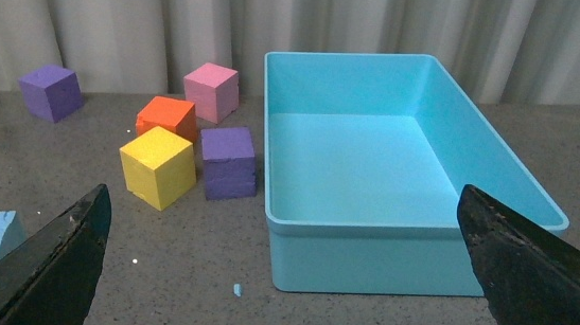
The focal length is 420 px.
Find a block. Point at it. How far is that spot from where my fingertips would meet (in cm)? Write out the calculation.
Where the fingertips would meet: pixel (274, 196), depth ≈ 10.0 cm
Block: pixel (159, 167), depth ≈ 44.8 cm
Forward = object depth - fingertip depth = 44.8 - 10.0 = 34.8 cm
Right of the fingertips ≈ -9.4 cm
Down from the fingertips ≈ 4.8 cm
Total distance = sqrt(forward^2 + right^2 + down^2) = sqrt(34.8^2 + (-9.4)^2 + 4.8^2) = 36.4 cm
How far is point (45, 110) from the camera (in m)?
0.632
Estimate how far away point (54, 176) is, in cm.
53.0
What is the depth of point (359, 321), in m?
0.359
